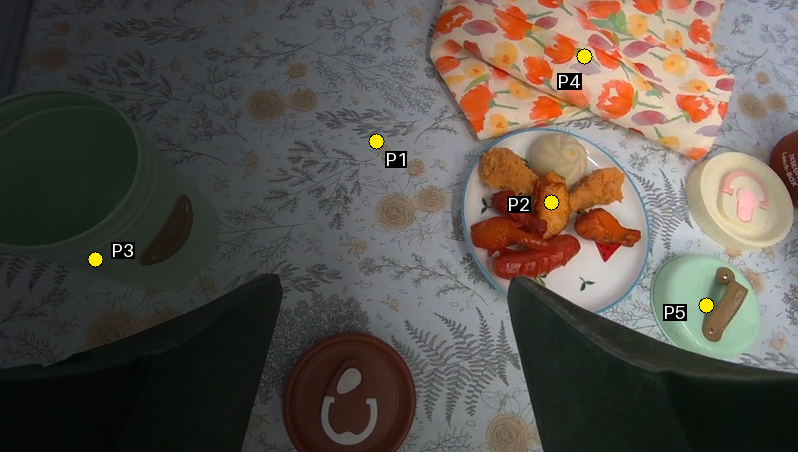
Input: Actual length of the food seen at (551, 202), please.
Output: 5.5 centimetres.
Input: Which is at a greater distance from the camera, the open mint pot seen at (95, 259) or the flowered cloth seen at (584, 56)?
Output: The flowered cloth.
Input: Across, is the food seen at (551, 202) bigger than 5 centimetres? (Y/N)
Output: N.
